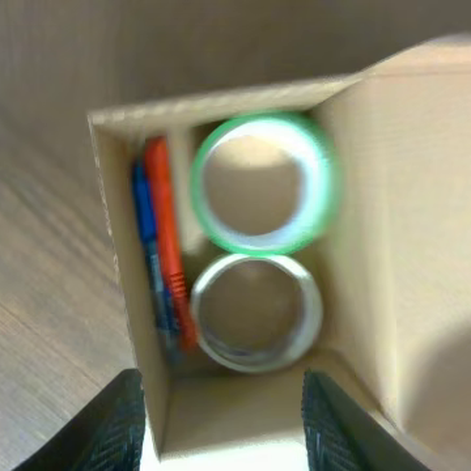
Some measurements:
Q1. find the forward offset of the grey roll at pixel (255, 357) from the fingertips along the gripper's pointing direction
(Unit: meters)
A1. About 0.190 meters, forward only.

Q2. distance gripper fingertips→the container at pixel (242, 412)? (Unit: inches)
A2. It measures 7.7 inches.

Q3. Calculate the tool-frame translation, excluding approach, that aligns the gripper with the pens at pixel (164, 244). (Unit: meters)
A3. Aligning the claw with the pens at pixel (164, 244) in the gripper's frame takes 0.045 meters to the left and 0.062 meters down.

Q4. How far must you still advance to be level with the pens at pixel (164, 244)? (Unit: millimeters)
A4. 203 millimeters forward.

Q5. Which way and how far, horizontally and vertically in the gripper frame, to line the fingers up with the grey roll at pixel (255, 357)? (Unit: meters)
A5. The in-plane displacement from the gripper axis to the grey roll at pixel (255, 357) amounts to 0.023 meters to the right and 0.155 meters down.

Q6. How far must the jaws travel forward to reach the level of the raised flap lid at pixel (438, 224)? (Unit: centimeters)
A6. 15.6 centimeters from the fingertips.

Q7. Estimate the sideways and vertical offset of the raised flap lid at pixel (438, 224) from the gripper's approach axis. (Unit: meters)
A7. The gripper should go 0.124 meters to the right and 0.026 meters down.

